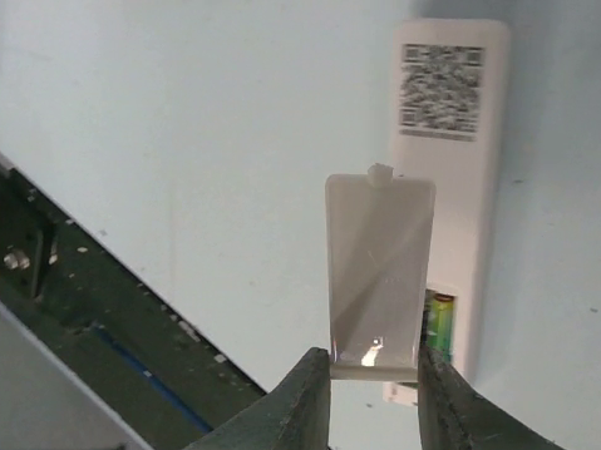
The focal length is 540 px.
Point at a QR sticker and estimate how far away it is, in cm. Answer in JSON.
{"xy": [441, 68], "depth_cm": 16.7}
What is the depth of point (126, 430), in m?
0.380
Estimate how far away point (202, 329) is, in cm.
30.4
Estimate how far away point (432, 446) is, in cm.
10.5
